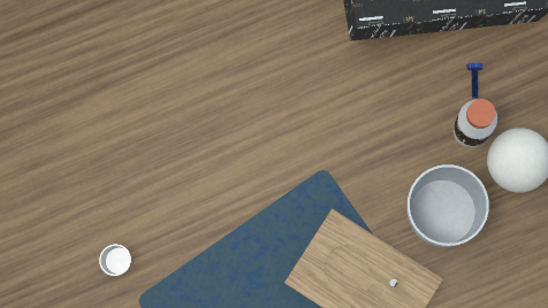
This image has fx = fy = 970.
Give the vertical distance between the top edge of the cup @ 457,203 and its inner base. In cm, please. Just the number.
7.4

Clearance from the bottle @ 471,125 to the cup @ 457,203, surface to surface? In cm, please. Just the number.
3.7

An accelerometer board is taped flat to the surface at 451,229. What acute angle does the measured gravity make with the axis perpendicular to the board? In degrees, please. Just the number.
0

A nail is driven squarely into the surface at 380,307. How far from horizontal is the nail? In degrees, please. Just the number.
90

